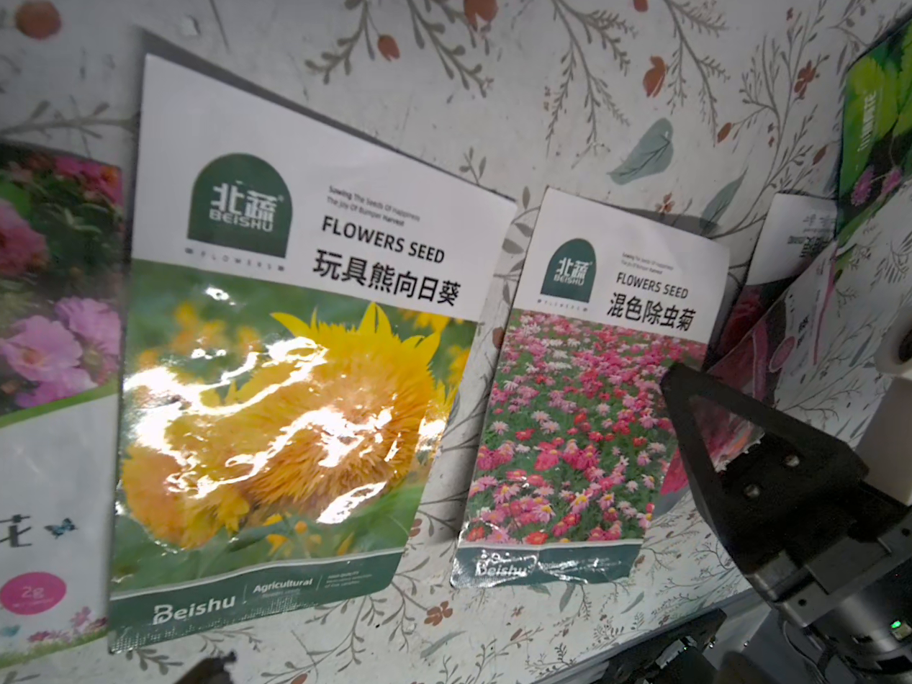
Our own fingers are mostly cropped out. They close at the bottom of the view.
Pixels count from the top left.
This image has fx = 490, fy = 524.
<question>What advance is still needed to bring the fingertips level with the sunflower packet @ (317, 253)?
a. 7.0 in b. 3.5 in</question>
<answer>b. 3.5 in</answer>
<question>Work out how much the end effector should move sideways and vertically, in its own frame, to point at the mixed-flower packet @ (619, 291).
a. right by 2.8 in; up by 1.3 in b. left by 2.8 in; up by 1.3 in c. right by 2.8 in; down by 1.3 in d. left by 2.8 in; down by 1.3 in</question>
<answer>a. right by 2.8 in; up by 1.3 in</answer>
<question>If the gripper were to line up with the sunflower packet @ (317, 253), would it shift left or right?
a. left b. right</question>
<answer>a. left</answer>
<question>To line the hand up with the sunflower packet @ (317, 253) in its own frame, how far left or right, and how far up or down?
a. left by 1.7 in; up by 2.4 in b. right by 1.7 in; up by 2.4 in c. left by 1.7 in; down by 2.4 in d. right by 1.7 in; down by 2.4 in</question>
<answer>a. left by 1.7 in; up by 2.4 in</answer>
